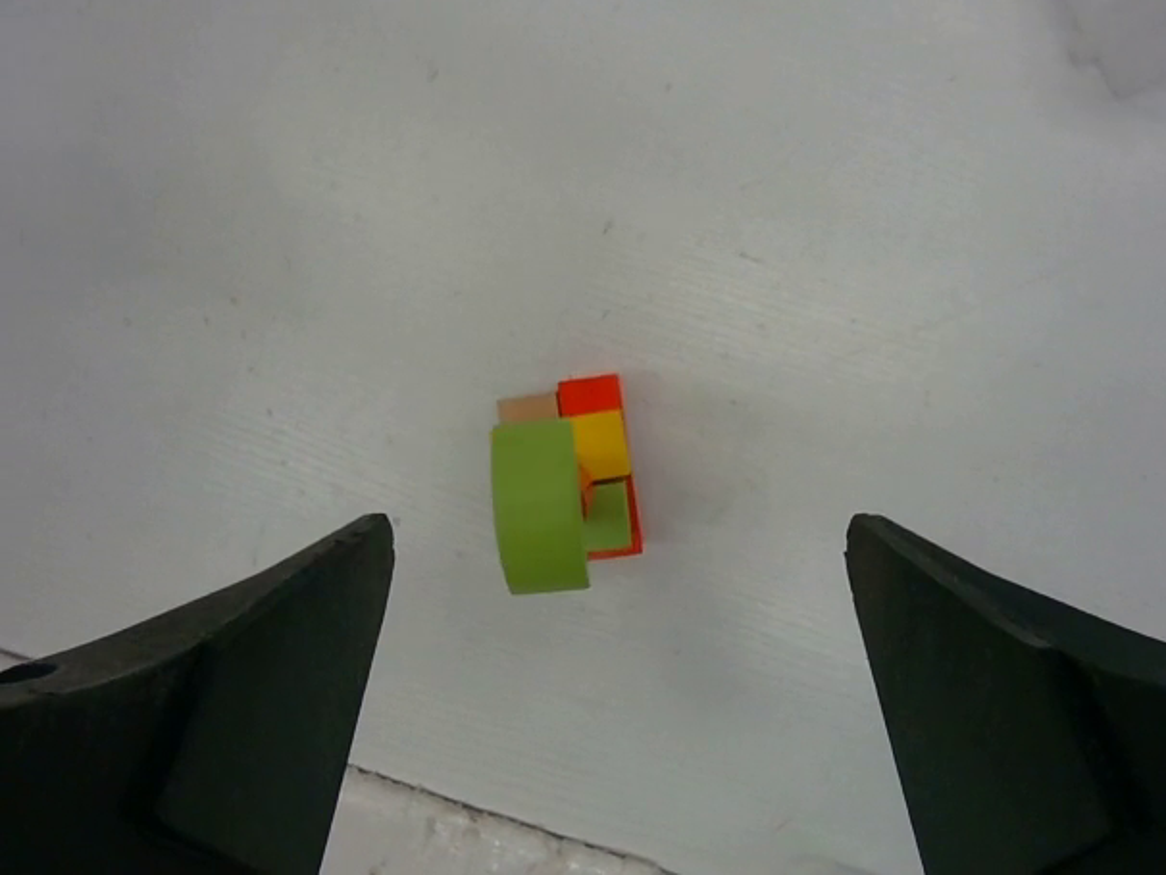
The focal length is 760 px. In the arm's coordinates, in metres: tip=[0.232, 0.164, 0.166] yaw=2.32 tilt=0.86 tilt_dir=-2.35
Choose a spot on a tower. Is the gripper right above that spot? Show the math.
Tower: at (562, 489)
Where the gripper would land: (649, 460)
Offset right in the picture: about -0.021 m
Offset up in the picture: about -0.001 m
Picture right, in the arm's axes = (cos(yaw), sin(yaw)) = (cos(2.32), sin(2.32)) = (-0.681, 0.732)
Picture up, in the arm's axes = (-sin(yaw), cos(yaw)) = (-0.732, -0.681)
Move = offset right * picture right + offset up * picture up = -0.021 * (-0.681, 0.732) + (-0.001) * (-0.732, -0.681) = (0.015, -0.015) m
Goal = tip + move = (0.232, 0.164) + (0.015, -0.015) = (0.247, 0.149) m
Distance to move = sqrt(0.015^2 + (-0.015)^2) = 0.021 m
Lined up (within 0.02 m)? 0.021 >= 0.02, so no
